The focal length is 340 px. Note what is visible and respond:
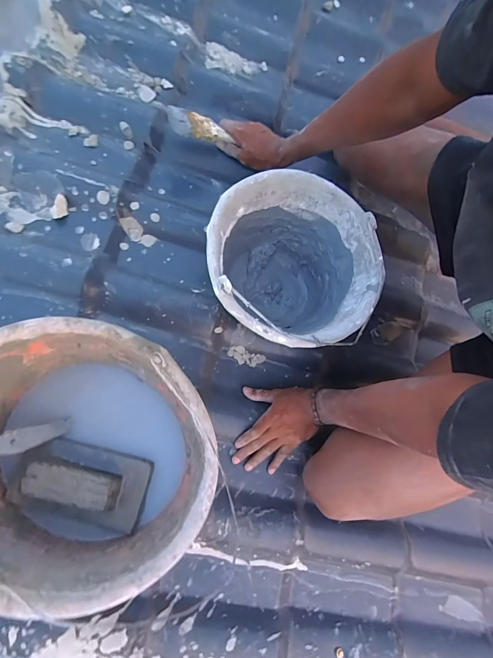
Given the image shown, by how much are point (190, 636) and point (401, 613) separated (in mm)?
390

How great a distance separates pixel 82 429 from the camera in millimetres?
434

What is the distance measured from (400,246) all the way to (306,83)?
16.94 inches

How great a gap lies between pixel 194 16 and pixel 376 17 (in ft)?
1.646

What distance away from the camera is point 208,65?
72.9 centimetres

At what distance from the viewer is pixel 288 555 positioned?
0.569 metres

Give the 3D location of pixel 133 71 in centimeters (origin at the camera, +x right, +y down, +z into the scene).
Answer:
(-21.8, -49.6, 66.4)

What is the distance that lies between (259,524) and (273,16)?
3.447 ft

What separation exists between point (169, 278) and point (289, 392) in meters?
0.297

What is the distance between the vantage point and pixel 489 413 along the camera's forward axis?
0.842 feet

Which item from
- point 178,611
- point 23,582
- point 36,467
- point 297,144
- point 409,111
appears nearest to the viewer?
point 23,582

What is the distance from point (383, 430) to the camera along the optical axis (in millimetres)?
428

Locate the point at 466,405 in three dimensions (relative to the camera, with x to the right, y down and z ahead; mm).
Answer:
(183, 64, 285)

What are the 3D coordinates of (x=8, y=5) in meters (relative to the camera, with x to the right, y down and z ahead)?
(-0.417, -0.567, 0.603)

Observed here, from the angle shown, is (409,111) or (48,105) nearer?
(409,111)

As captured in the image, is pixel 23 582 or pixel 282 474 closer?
pixel 23 582

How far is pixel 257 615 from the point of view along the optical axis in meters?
0.531

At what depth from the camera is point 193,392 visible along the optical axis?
15.02 inches

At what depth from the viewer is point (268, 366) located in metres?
0.646

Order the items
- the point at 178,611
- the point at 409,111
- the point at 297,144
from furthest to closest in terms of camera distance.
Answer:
the point at 297,144, the point at 178,611, the point at 409,111

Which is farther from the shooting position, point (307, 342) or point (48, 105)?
point (48, 105)

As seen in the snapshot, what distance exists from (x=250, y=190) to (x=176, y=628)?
64.5 cm

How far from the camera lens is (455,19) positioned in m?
0.331
